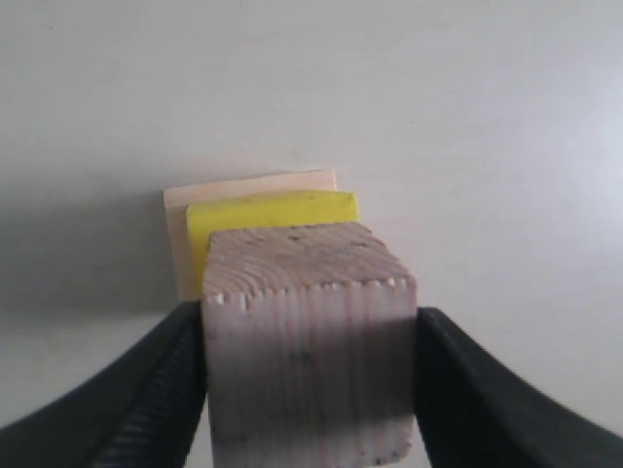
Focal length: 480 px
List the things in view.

A wood-grained block between two dark gripper fingers, a yellow block, a pale flat-looking piece beneath it, and a light grey surface.

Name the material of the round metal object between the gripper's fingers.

It's a wood-grained block, not round metal.

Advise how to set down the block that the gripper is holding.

Lower it gently and level, then open the fingers slowly.

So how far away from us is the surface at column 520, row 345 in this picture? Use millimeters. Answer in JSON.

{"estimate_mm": 355}

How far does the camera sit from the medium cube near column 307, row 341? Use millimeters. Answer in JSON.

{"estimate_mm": 95}

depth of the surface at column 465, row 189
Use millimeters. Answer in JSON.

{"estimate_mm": 338}

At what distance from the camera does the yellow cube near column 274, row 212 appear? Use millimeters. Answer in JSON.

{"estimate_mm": 164}

